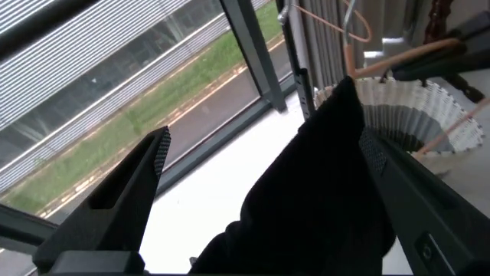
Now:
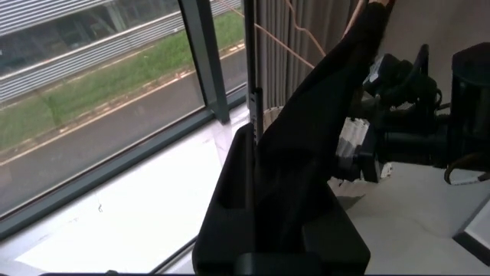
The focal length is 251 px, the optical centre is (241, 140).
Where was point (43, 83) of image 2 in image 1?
[125, 101]
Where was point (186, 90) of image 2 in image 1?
[242, 84]
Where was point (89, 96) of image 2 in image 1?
[162, 105]
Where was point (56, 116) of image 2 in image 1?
[138, 127]
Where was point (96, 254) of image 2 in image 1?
[184, 241]
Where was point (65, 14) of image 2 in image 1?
[135, 37]
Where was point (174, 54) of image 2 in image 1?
[229, 52]
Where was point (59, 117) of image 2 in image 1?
[140, 127]
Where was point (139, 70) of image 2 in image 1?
[199, 73]
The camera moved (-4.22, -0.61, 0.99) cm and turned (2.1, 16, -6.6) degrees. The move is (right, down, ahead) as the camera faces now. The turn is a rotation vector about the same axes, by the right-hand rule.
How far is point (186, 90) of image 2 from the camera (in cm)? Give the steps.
Match in image 1: (242, 84)
Lens distortion: small
Corrected for the turn = (242, 84) rotated by (-2.1, -16, 6.6) degrees = (177, 88)
Disparity in x = 177 - 186 = -9 px, too small to triangulate
Depth by eye ≈ 152.3 cm
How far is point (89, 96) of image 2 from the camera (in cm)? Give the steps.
Match in image 1: (162, 105)
Lens distortion: small
Corrected for the turn = (162, 105) rotated by (-2.1, -16, 6.6) degrees = (81, 96)
Disparity in x = 81 - 89 = -8 px, too small to triangulate
Depth by eye ≈ 118.9 cm
